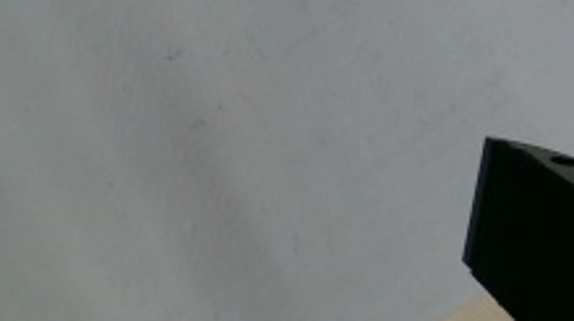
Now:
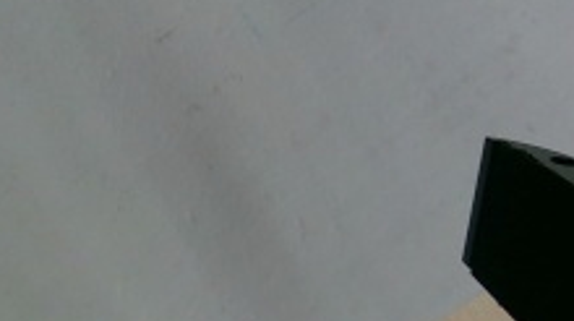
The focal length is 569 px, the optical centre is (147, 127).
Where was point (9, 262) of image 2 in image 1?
[13, 263]
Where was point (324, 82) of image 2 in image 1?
[323, 105]
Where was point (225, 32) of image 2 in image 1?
[232, 53]
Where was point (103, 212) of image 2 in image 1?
[107, 219]
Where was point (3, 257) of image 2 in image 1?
[9, 258]
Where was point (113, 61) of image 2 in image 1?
[125, 75]
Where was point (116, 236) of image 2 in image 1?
[119, 242]
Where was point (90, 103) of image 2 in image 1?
[100, 113]
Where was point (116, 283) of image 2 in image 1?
[116, 287]
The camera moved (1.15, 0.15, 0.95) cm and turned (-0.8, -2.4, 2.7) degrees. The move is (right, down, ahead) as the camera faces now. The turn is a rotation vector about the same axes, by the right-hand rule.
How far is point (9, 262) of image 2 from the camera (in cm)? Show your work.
Same point in image 1: (13, 263)
Lens distortion: small
Corrected for the turn = (13, 263) rotated by (0.8, 2.4, -2.7) degrees = (45, 259)
Disparity in x = 45 − 9 = 36 px
Pixels from centre = 45 − 147 = -102 px
Depth = (focal length × move right − pixels from centre × move ahead) / disparity = (569 × 1.15 − (-102) × 0.95) / 36 = (654.35 − (-96.9)) / 36 = 751.25 / 36 = 20.9 cm
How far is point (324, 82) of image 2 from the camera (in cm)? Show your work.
Same point in image 1: (323, 105)
Lens distortion: small
Corrected for the turn = (323, 105) rotated by (0.8, 2.4, -2.7) degrees = (348, 88)
Disparity in x = 348 − 324 = 24 px
Pixels from centre = 348 − 147 = 201 px
Depth = (focal length × move right − pixels from centre × move ahead) / disparity = (569 × 1.15 − 201 × 0.95) / 24 = (654.35 − 190.95) / 24 = 463.4 / 24 = 19.3 cm
